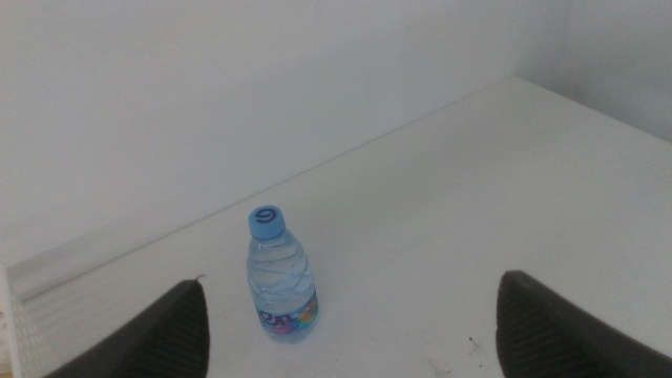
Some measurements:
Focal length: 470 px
Give me the depth of the bottle. A rough figure will do. Spell it out.
Answer:
Forty-four centimetres
How wide should I open the fingers to get around the bottle? A rough figure will do. Spell it out.
Answer:
Six centimetres
